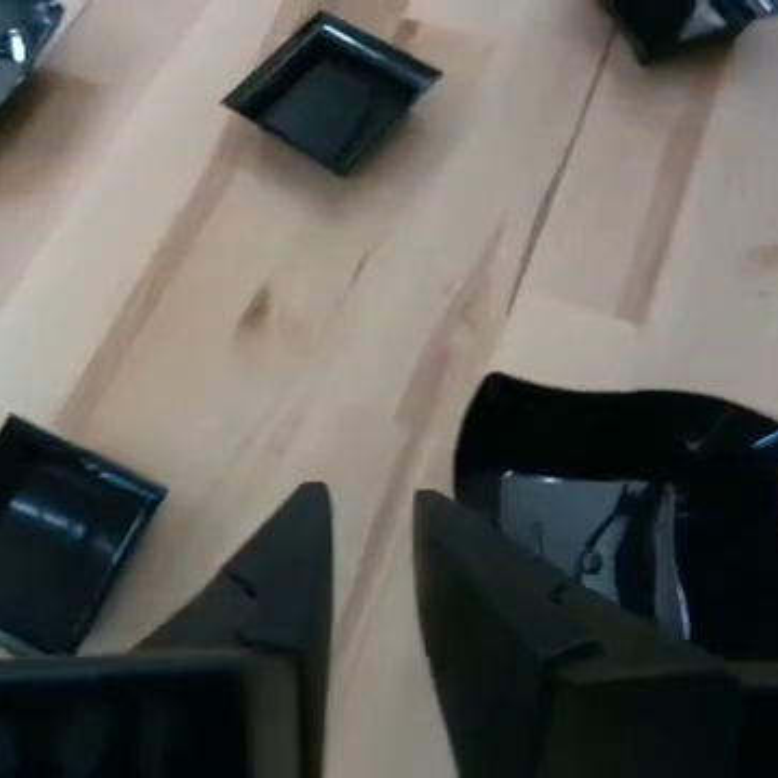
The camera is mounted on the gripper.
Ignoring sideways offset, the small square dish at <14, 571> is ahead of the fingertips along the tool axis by 0.086 m.
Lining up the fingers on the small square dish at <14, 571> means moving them 0.103 m to the left and 0.069 m down.
